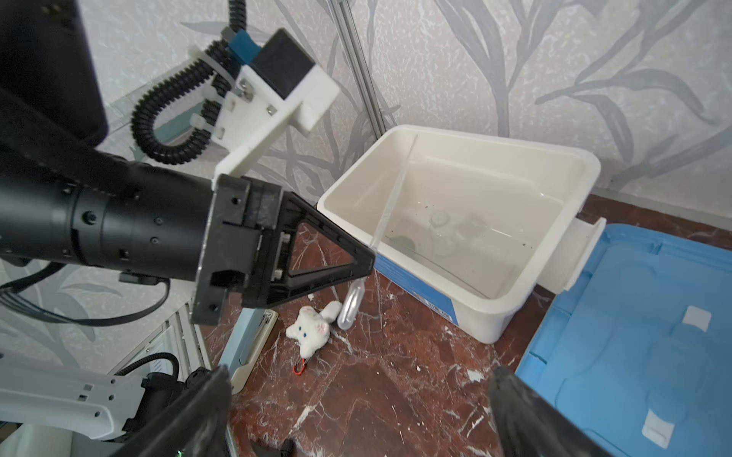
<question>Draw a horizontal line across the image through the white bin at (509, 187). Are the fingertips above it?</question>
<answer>No.</answer>
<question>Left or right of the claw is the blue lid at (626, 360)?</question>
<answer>That's right.</answer>
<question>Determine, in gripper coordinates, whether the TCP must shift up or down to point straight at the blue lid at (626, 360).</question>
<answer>For pointing at the blue lid at (626, 360), the required vertical shift in the tool frame is down.</answer>
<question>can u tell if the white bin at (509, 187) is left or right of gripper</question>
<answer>I'd say right.</answer>
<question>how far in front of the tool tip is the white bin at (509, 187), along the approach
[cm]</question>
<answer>Roughly 32.7 centimeters.</answer>
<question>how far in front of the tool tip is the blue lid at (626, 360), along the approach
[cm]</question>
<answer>Around 14.5 centimeters to go.</answer>
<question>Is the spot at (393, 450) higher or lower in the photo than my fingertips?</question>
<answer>The spot at (393, 450) is lower in the photo.</answer>
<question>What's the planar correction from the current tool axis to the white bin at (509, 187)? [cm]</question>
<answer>Move the gripper 24.7 centimeters to the right and 4.0 centimeters down.</answer>
